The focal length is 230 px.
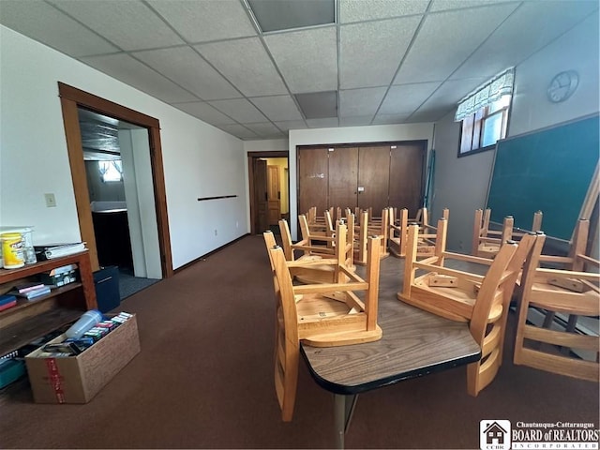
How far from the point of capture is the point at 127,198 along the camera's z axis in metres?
3.10

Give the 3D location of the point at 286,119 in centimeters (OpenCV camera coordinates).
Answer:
(-24, -186, 398)

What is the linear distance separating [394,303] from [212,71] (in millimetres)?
2617

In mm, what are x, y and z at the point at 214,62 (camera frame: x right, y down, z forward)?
(-798, -1512, 2105)

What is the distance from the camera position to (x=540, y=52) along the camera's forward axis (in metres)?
2.01

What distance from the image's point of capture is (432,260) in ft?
4.40

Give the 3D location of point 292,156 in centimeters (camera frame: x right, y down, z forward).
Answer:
(-17, -149, 490)

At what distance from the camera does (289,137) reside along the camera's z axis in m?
4.86

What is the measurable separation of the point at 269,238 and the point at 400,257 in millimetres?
1307

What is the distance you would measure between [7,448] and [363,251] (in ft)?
7.03

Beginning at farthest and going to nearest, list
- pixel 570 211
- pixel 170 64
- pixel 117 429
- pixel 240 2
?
1. pixel 170 64
2. pixel 570 211
3. pixel 240 2
4. pixel 117 429

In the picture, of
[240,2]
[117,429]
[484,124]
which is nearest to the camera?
[117,429]

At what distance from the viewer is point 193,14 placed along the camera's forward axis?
1522 mm

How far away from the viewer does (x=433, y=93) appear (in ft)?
9.57

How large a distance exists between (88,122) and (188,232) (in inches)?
78.3

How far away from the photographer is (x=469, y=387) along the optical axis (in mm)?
1207

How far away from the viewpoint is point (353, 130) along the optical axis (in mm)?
4582

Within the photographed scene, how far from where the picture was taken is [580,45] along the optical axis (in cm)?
169

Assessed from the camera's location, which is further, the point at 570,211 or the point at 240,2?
the point at 570,211

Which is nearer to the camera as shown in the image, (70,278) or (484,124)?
(70,278)

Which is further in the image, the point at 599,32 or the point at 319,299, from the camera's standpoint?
the point at 599,32

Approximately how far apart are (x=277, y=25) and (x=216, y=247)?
3.71m

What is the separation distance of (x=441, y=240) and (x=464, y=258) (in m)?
0.19
